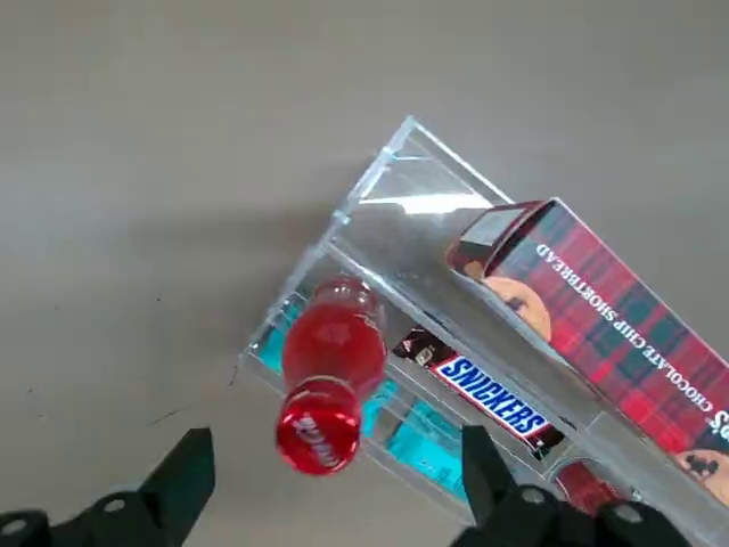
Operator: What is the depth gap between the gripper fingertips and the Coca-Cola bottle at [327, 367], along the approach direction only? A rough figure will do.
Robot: ~1 in
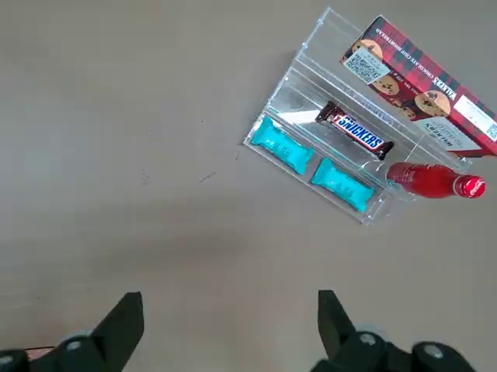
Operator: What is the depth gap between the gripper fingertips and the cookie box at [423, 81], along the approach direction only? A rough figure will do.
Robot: ~9 in
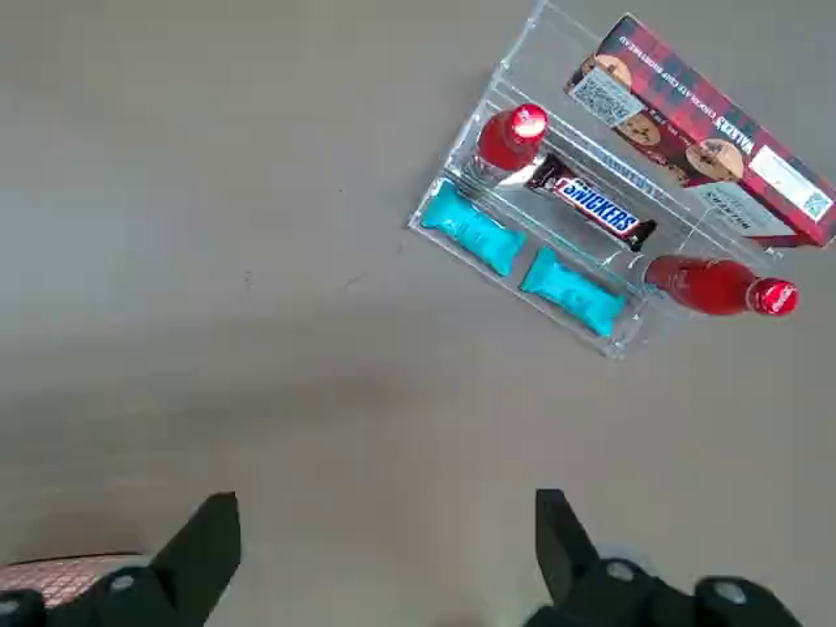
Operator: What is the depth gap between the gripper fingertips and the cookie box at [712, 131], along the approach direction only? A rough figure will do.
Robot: ~10 in
